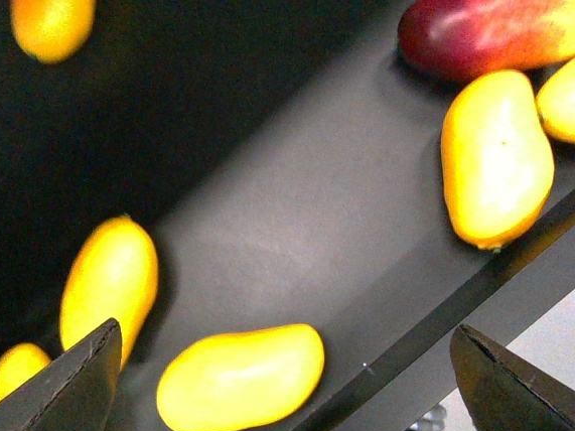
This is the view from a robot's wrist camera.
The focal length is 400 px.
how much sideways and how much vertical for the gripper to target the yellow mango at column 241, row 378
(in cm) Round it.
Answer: 1 cm left and 11 cm down
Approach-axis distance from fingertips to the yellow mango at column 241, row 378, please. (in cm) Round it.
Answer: 8 cm
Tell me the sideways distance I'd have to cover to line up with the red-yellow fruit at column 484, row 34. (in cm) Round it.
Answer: 12 cm right
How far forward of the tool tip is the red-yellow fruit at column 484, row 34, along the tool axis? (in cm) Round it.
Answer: 17 cm
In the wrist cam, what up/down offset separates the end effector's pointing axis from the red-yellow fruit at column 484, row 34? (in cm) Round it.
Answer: 6 cm up
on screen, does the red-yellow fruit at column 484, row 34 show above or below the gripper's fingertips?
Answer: above
